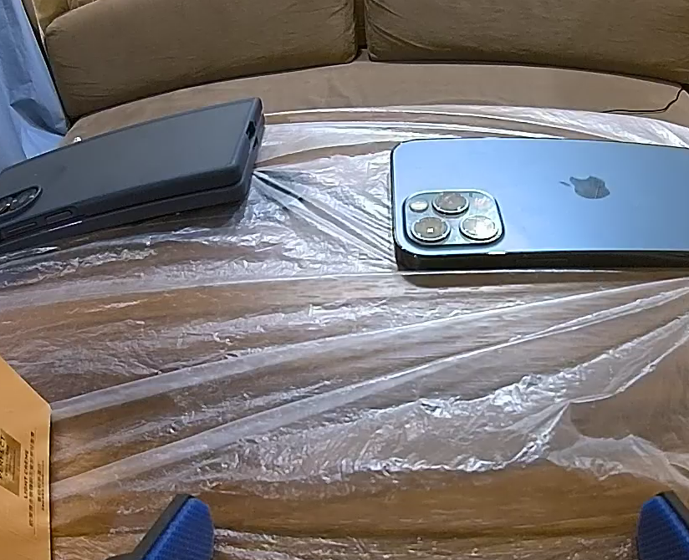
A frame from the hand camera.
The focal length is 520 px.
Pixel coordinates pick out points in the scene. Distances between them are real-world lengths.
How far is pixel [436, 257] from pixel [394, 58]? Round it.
Roughly 132 cm in a straight line.
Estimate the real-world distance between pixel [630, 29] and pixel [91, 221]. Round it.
The distance is about 144 cm.
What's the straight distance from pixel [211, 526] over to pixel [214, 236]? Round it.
Estimated: 11 cm.
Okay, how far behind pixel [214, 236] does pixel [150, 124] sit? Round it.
Something like 5 cm.
